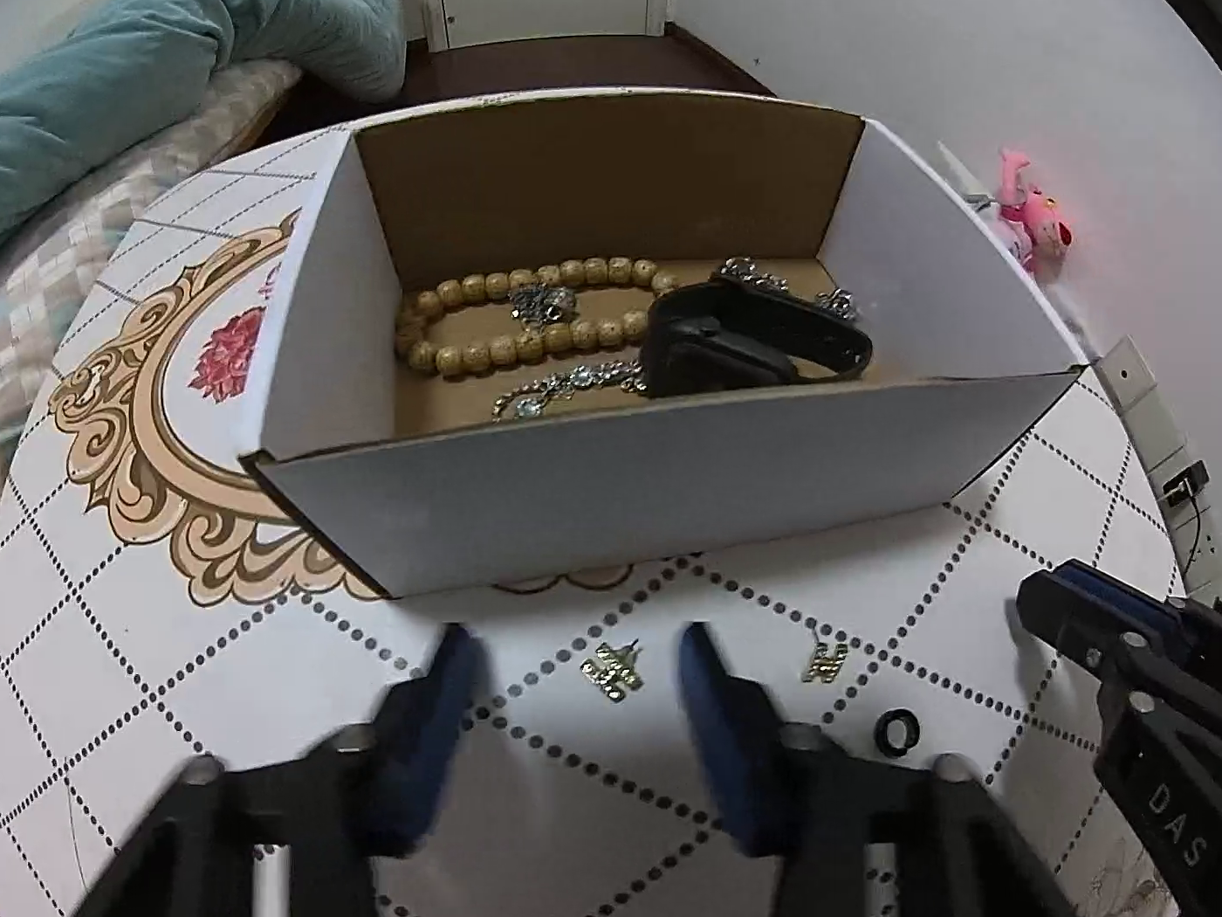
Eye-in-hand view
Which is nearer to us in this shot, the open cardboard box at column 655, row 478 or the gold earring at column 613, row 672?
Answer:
The nearer one is the open cardboard box.
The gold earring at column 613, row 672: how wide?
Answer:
Around 1.5 cm, I'd say.
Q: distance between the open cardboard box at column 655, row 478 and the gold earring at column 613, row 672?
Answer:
It comes to 5.5 cm.
